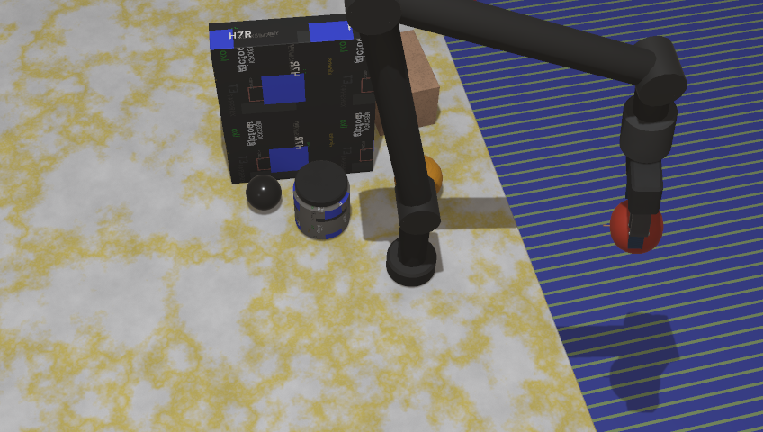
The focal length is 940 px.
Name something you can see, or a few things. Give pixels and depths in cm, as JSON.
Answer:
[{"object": "box", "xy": [292, 95], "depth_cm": 138.1}]

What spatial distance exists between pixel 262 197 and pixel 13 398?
459 mm

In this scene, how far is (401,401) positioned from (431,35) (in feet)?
2.395

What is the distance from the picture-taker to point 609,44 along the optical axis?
43.21 inches

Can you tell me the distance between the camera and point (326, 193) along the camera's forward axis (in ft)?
4.610

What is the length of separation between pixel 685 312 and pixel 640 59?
4.272 feet

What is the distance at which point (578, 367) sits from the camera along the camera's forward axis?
85.75 inches

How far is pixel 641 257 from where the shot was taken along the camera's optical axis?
2.356 meters

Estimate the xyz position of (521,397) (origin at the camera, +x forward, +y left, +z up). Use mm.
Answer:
(1339, -199, -258)

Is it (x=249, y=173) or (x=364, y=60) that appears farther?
(x=249, y=173)

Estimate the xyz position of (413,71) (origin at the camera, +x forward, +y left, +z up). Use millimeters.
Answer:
(1562, -53, 240)

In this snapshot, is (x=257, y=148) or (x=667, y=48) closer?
(x=667, y=48)

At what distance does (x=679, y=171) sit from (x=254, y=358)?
5.092ft

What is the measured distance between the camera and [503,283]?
144.6 centimetres

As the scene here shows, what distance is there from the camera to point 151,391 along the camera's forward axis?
4.347 ft

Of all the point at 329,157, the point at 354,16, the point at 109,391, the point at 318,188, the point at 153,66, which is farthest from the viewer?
the point at 153,66

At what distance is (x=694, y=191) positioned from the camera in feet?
8.140

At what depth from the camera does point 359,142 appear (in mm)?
1492
